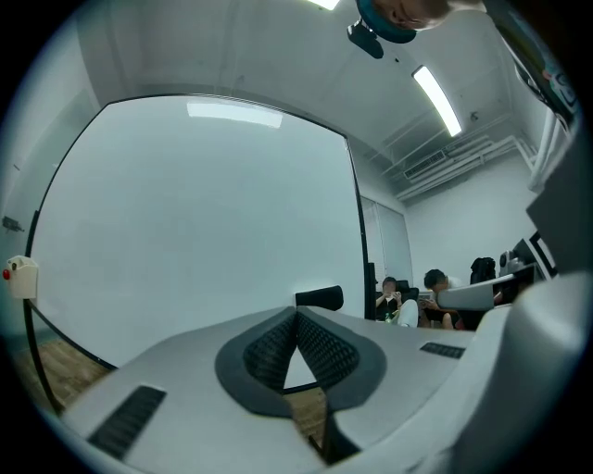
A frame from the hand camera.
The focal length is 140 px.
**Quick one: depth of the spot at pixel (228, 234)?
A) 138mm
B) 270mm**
B

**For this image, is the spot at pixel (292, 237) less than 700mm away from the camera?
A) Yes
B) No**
A

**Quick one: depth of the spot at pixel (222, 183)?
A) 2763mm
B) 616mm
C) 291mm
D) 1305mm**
C

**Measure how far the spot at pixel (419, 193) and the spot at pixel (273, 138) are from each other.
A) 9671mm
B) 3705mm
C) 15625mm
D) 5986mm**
B

